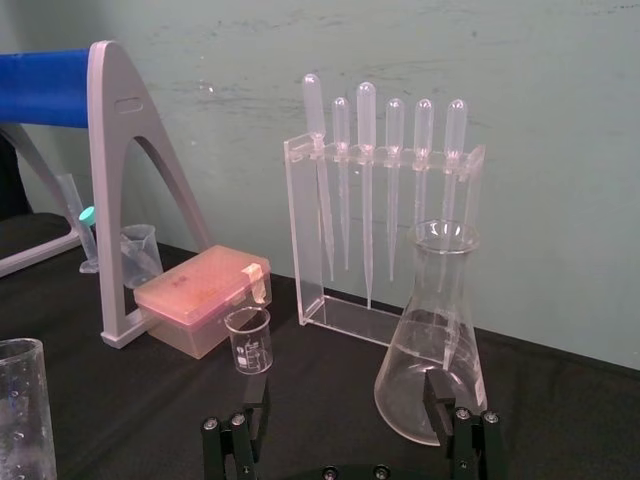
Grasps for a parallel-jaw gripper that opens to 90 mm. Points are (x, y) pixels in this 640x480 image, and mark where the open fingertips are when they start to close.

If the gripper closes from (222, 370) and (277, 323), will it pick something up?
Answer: Yes

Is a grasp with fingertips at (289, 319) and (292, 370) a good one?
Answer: No

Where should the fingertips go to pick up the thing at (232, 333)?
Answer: [[218, 352], [284, 337]]

